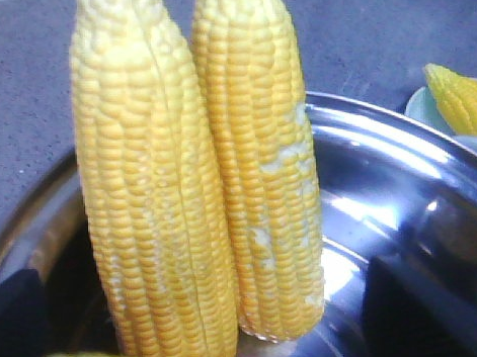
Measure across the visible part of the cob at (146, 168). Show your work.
Physical span ~ 4.5 cm
Endpoints: (81, 180), (215, 156)
Apparent span = sqrt((215 - 81)**2 + (180 - 156)**2) = 136 px
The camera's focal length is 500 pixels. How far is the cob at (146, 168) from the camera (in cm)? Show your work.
Distance = focal length * physical span / apparent span = 500 * 4.5 / 136 = 16.5 cm
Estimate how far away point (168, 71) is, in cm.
14.6
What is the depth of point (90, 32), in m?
0.14
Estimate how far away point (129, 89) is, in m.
0.14
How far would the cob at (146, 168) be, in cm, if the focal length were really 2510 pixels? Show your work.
Distance = focal length * physical span / apparent span = 2510 * 4.5 / 136 = 83.1 cm
